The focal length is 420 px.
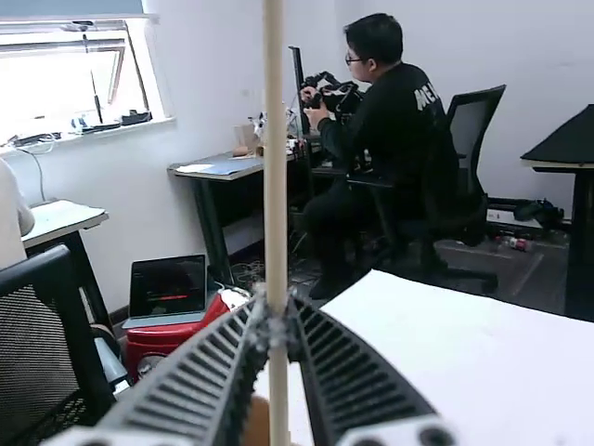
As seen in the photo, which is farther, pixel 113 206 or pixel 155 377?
pixel 113 206

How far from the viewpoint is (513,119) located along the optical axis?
2.278 meters

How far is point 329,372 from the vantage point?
3.69 inches

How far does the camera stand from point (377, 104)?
152.0 centimetres

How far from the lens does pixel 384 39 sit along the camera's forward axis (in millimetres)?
1522

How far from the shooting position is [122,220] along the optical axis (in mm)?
2018

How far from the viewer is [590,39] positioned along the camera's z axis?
1.963 meters

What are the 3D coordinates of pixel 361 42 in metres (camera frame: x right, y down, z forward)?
(0.264, -0.643, 1.539)

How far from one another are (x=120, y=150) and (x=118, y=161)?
4.9 centimetres

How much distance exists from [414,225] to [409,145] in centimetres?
34.1

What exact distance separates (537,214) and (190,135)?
1.881m

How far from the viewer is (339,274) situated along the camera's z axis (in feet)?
6.303

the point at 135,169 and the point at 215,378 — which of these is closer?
the point at 215,378

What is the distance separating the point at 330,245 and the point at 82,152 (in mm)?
1167

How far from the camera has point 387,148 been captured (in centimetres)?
156.7

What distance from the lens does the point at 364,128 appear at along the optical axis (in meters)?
1.546

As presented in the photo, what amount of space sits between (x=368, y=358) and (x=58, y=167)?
1.988 metres

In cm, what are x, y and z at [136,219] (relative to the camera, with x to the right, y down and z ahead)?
(-74.7, 0.4, 207.0)

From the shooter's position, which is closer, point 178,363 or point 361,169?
point 178,363

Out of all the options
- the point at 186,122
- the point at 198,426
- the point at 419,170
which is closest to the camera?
the point at 198,426

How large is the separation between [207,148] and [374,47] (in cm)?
111.4

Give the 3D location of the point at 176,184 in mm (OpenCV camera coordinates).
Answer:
(-590, -181, 2212)

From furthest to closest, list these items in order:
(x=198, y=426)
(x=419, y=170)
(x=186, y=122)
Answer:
(x=186, y=122), (x=419, y=170), (x=198, y=426)
